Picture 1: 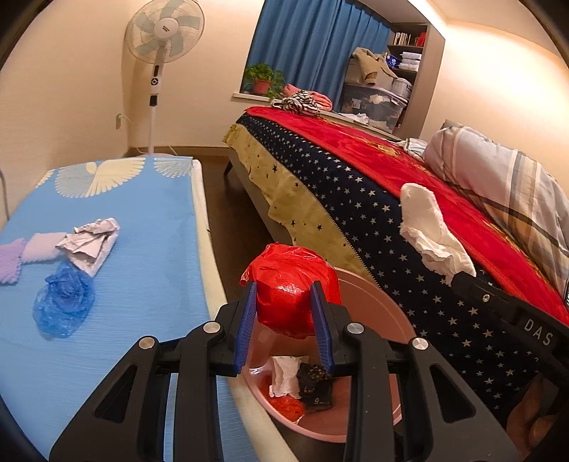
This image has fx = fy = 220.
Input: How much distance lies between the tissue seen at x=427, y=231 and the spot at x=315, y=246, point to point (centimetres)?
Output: 31.9cm
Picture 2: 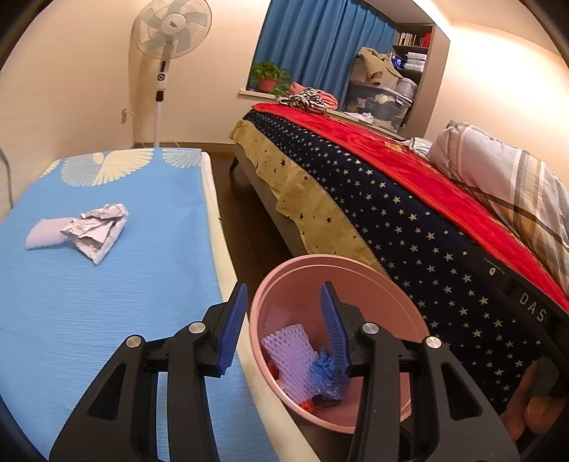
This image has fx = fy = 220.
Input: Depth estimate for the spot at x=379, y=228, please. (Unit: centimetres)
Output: 33.5cm
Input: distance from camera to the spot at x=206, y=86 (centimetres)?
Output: 116.4cm
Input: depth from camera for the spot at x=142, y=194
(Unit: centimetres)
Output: 31.2cm
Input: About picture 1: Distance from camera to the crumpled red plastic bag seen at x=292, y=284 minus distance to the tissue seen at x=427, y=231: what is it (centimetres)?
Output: -2.3cm
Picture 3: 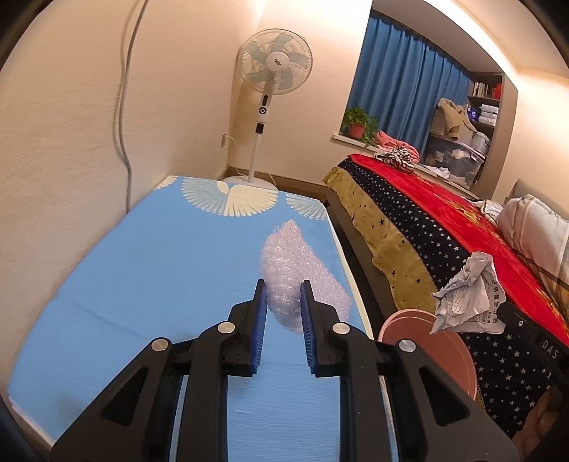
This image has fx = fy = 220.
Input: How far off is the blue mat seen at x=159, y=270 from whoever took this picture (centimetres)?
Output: 29.1cm
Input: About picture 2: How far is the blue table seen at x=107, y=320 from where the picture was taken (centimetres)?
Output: 14.2cm
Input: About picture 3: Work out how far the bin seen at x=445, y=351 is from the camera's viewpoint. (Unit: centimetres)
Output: 31.0cm
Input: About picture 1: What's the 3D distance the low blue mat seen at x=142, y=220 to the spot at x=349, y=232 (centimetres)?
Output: 34.5cm
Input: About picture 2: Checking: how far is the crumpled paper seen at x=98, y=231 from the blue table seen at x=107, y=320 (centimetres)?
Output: 12.3cm
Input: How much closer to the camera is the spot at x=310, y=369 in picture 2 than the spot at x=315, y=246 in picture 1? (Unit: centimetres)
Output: 12.9cm
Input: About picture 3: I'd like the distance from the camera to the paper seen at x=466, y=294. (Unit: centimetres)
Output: 16.6cm
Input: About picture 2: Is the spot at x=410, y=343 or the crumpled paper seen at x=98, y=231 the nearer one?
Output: the spot at x=410, y=343
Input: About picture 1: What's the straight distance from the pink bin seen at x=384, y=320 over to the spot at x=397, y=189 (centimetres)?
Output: 20.7cm
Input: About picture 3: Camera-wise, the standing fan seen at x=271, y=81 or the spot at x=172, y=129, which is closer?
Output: the spot at x=172, y=129
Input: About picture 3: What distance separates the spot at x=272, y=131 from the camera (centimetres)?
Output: 145.7cm
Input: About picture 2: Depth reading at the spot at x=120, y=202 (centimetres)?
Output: 28.2cm
